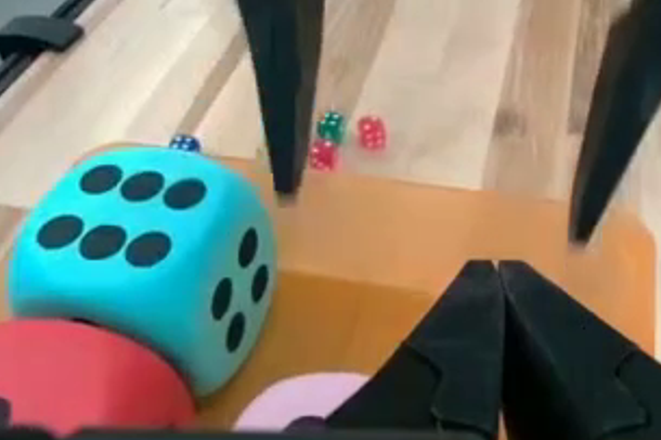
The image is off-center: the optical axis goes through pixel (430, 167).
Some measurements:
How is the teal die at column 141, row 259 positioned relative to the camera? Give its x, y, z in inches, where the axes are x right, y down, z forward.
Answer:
(-4.2, 1.3, 10.2)
